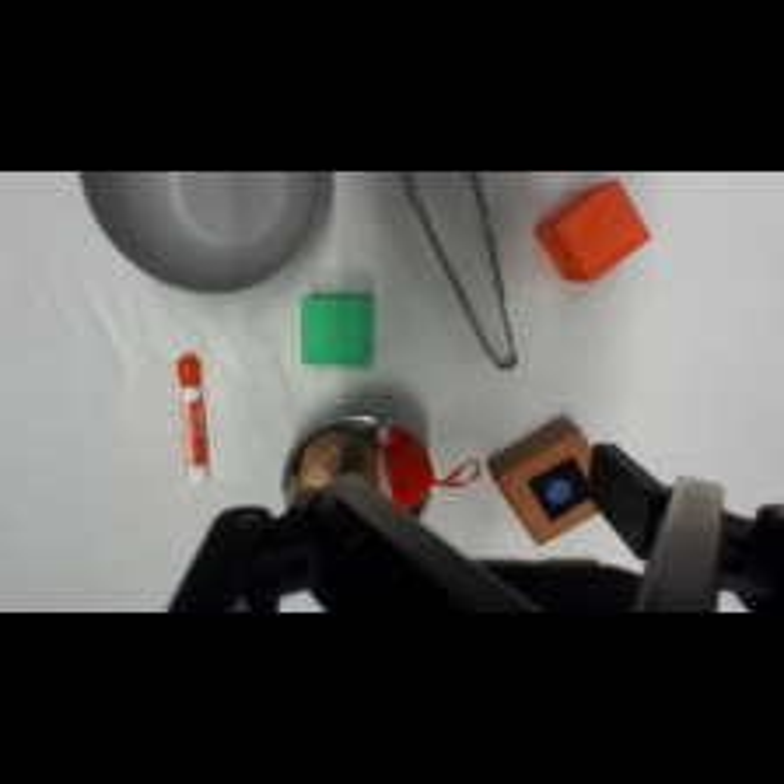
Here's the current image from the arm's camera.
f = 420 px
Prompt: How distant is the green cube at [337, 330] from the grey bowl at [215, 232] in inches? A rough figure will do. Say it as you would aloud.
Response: Six inches

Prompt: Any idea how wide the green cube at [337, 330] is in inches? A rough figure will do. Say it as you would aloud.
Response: Two inches

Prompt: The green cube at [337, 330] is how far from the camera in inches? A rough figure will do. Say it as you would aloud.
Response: Fourteen inches

